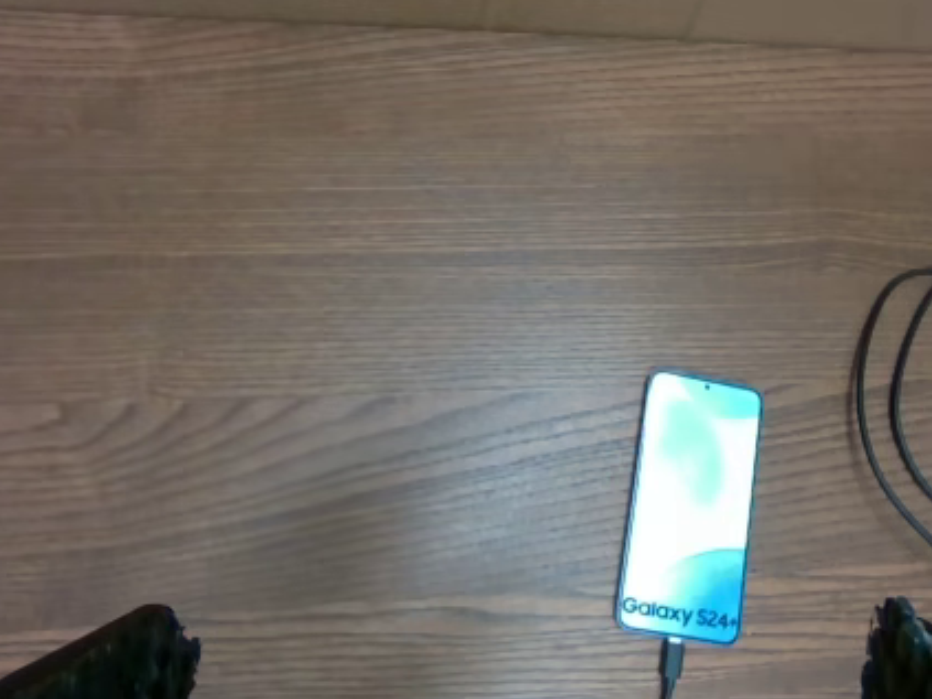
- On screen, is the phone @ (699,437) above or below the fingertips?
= above
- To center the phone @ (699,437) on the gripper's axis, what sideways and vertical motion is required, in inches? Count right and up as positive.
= (+4.0, -5.8)
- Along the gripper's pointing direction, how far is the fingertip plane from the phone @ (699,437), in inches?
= 12.5
